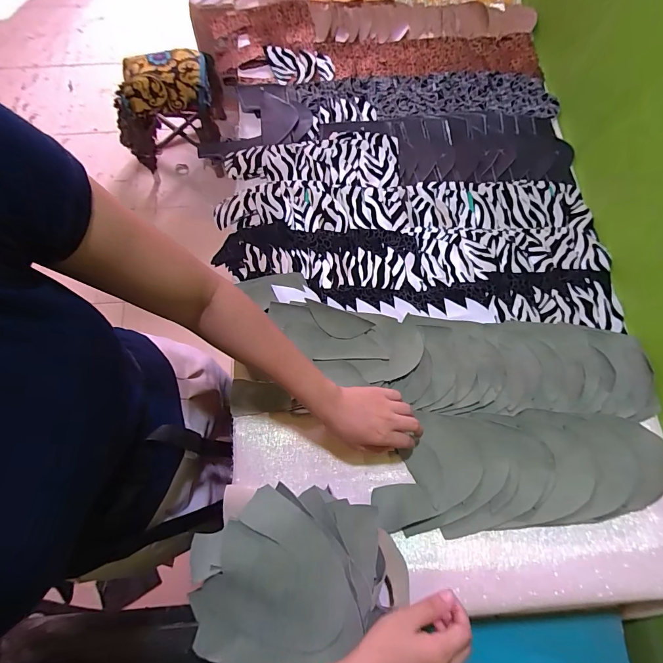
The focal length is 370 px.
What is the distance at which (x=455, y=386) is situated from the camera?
1.770 feet

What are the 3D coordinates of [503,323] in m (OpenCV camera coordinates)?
(0.264, -0.012, 0.568)

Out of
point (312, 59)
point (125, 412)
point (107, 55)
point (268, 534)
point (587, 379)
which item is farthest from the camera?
point (107, 55)

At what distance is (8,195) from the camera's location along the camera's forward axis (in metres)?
0.233

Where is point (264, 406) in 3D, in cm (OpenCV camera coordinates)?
(-9.9, 11.0, 54.4)

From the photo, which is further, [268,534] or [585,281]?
[585,281]

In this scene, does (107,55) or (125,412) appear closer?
(125,412)

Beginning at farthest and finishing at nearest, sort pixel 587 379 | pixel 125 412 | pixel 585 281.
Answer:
1. pixel 585 281
2. pixel 587 379
3. pixel 125 412

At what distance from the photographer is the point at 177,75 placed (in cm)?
129.1

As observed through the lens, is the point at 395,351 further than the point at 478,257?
No

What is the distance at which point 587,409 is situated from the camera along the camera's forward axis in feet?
1.732

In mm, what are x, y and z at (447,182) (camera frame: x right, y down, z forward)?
(202, -259, 644)

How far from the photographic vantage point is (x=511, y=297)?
583 mm

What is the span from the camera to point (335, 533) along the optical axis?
1.468 feet

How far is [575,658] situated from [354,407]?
532 mm

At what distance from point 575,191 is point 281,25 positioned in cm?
68.1

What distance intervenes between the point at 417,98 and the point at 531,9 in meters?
0.327

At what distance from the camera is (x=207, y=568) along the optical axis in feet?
1.449

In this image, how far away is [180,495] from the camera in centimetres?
52.1

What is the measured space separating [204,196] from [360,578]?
1631mm

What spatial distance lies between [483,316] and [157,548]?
22.57 inches

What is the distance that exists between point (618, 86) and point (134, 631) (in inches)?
45.97

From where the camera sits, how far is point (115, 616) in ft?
1.941
